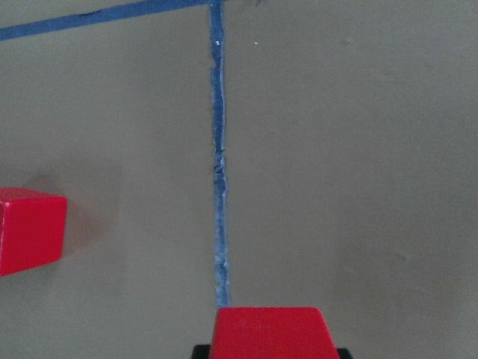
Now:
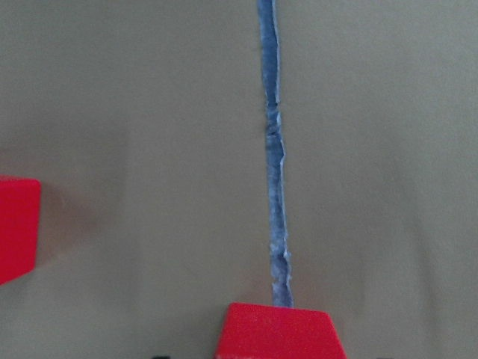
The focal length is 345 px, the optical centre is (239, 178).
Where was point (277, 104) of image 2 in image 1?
[222, 150]
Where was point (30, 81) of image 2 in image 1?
[64, 129]
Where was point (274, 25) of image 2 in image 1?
[221, 92]
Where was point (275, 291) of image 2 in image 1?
[218, 292]
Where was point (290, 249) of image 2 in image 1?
[228, 260]
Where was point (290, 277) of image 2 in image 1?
[228, 282]
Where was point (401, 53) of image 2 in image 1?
[315, 114]
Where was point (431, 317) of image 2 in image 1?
[334, 325]
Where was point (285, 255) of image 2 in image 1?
[225, 265]
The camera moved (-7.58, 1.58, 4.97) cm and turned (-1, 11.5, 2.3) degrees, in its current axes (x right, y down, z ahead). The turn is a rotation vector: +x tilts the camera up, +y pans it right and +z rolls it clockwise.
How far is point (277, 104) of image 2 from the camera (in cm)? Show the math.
In image 1: (222, 150)
Lens distortion: small
Without the rotation = (222, 150) rotated by (1, -11.5, -2.3) degrees = (150, 145)
Shift in x = 150 - 277 = -127 px
Pixels from centre = 150 - 239 = -89 px
Depth = (focal length * move right - pixels from centre * move ahead) / shift = (345 * (-7.58) - (-89) * 4.97) / (-127) = (-2615.1 - (-442.33)) / (-127) = -2172.77 / (-127) = 17.1 cm
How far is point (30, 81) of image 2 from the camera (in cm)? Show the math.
In image 1: (64, 129)
Lens distortion: small
Without the rotation = (64, 129) rotated by (1, -11.5, -2.3) degrees = (-37, 125)
Shift in x = -37 - 30 = -67 px
Pixels from centre = -37 - 239 = -276 px
Depth = (focal length * move right - pixels from centre * move ahead) / shift = (345 * (-7.58) - (-276) * 4.97) / (-67) = (-2615.1 - (-1371.72)) / (-67) = -1243.38 / (-67) = 18.6 cm
